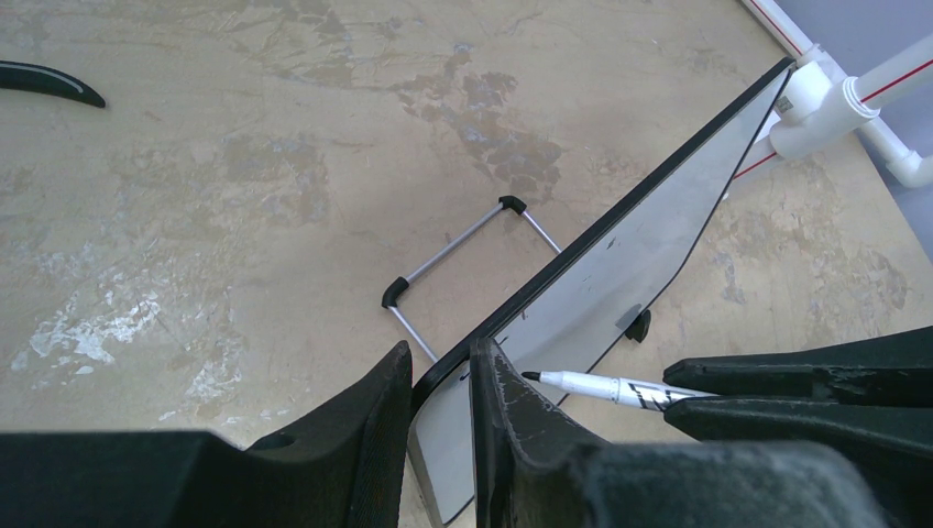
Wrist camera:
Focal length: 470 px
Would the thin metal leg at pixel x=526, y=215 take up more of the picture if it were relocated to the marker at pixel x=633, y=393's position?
yes
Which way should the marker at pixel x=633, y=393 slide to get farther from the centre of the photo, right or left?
right
